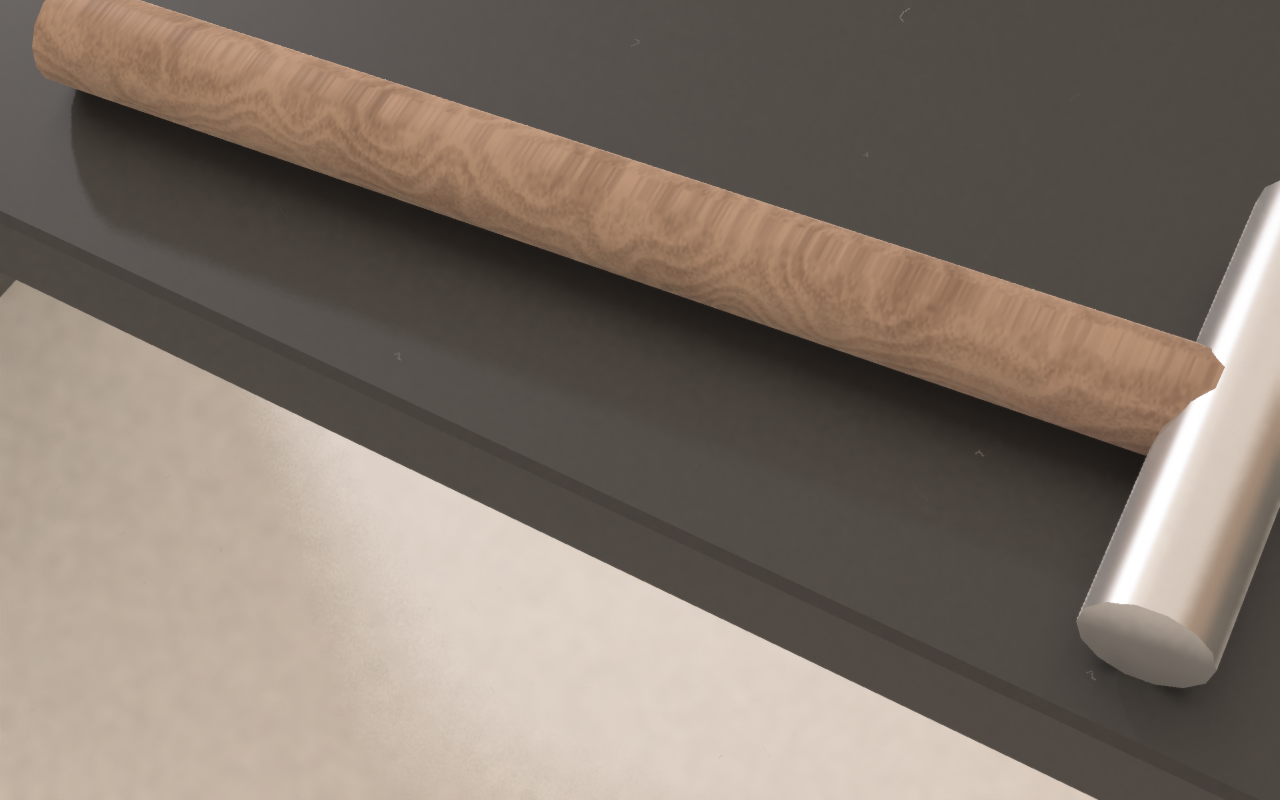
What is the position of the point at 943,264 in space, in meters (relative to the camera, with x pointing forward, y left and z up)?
(0.451, -0.062, 0.028)

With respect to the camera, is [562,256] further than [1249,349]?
Yes

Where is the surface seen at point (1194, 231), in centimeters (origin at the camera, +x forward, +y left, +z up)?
(48.1, -12.1, 3.7)

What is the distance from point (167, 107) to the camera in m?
0.507

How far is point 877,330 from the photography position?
0.449m

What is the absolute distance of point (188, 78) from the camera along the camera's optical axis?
0.500m

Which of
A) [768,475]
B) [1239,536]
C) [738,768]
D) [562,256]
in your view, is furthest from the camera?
[738,768]

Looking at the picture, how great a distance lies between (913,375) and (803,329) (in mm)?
25

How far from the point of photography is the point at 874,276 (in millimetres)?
449

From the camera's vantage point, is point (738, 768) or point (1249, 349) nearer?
point (1249, 349)

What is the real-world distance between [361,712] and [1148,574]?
1033 mm

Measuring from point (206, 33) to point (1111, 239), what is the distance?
8.25 inches

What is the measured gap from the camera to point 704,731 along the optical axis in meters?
1.360

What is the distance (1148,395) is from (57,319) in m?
1.270

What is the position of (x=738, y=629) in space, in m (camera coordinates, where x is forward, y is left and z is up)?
(1.399, -0.063, -0.146)

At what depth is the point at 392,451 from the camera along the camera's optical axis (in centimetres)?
49.1

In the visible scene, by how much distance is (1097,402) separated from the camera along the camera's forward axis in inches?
17.09

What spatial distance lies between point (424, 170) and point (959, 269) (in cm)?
11.9

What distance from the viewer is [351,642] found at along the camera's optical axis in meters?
1.416

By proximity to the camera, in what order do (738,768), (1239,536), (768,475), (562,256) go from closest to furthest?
(1239,536) → (768,475) → (562,256) → (738,768)

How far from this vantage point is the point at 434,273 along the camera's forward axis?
49.1cm

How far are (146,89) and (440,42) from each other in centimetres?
7.2
